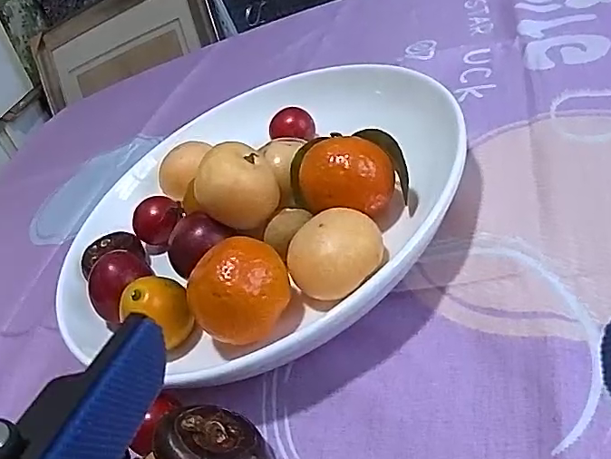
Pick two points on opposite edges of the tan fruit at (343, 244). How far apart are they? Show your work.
True size ~ 4.4 cm
Edges: (295, 283), (373, 221)
Size in pixels = sqrt((373 - 295)**2 + (283 - 221)**2) = 100 px
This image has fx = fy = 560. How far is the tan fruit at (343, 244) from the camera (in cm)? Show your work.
Depth = focal length * true size / size in pixels = 560 * 4.4 / 100 = 24.6 cm
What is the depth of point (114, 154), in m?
0.535
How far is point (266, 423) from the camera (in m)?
0.216
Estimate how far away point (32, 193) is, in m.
0.547
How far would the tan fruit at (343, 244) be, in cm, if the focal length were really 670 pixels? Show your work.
Depth = focal length * true size / size in pixels = 670 * 4.4 / 100 = 29.5 cm
